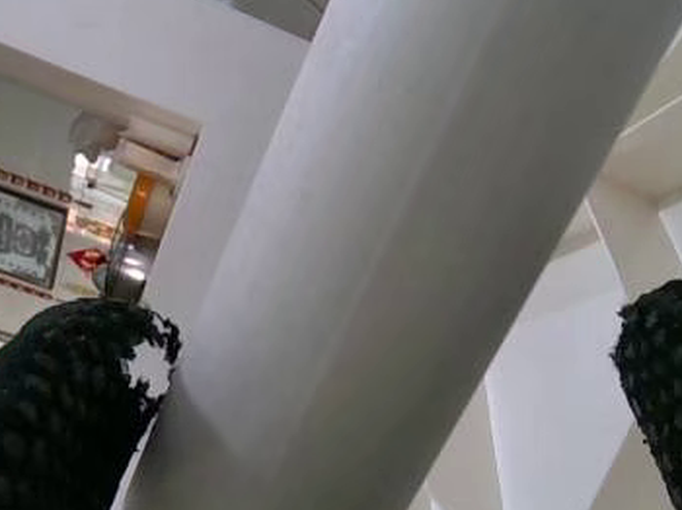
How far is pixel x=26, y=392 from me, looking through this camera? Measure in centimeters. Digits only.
7.0
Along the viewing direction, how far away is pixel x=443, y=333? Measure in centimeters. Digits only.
7.7
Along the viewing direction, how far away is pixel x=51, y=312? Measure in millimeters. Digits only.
85
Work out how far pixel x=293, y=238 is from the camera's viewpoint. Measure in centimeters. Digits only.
7.7
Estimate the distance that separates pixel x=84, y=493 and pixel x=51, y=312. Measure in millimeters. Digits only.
22
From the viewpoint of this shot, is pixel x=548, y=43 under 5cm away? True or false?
False
